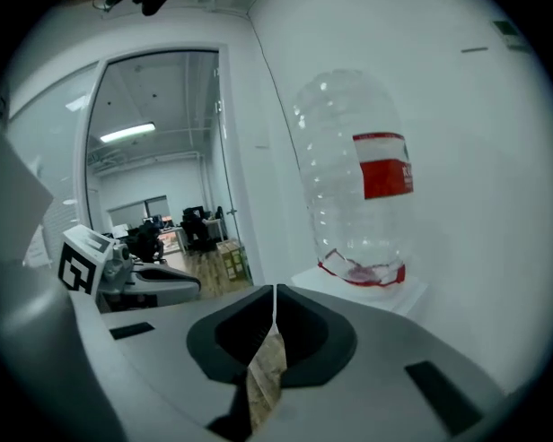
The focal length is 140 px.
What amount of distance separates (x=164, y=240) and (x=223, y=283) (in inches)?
111.38

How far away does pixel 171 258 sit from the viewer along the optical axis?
9.838ft

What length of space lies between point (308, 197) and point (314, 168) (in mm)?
76

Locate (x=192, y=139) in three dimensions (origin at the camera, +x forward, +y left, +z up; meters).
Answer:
(3.089, 2.354, 2.288)

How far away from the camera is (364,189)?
7.08 inches

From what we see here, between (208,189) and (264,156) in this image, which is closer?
(264,156)

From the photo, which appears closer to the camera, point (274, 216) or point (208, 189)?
point (274, 216)

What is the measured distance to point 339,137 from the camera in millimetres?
182

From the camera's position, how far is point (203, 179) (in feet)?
12.206

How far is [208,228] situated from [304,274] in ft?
12.436

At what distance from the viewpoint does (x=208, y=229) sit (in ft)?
11.856

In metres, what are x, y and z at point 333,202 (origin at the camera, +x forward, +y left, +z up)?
(0.232, -0.102, 0.034)

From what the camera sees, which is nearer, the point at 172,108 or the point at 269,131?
the point at 269,131

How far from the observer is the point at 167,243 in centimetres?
327.3

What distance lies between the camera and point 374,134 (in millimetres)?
157

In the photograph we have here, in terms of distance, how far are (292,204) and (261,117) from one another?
0.610 meters

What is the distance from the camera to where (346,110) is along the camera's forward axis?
0.162 metres

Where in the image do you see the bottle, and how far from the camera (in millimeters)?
(358, 197), 189 millimeters
